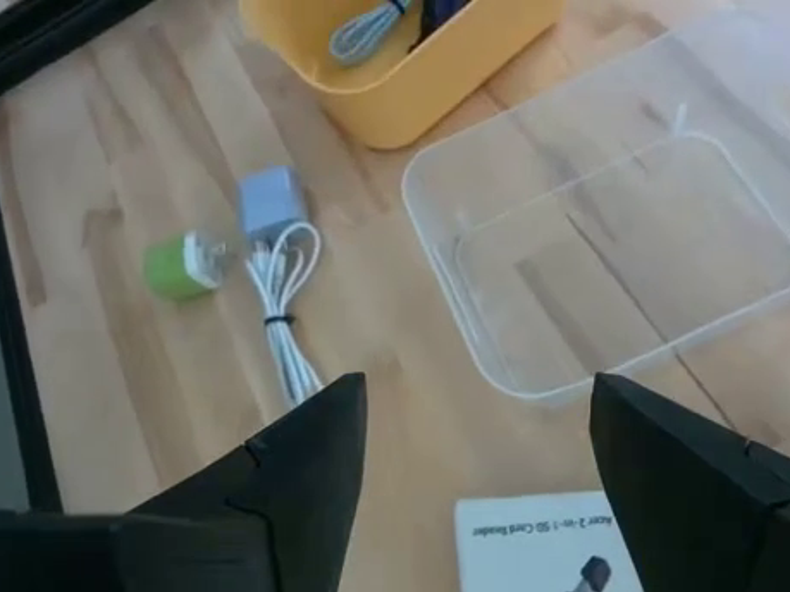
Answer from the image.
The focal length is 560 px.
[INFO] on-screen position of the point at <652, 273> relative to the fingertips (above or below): above
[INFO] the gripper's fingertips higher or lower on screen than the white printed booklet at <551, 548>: higher
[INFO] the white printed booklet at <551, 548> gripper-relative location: 1.8 inches right, 5.7 inches down and 4.5 inches forward
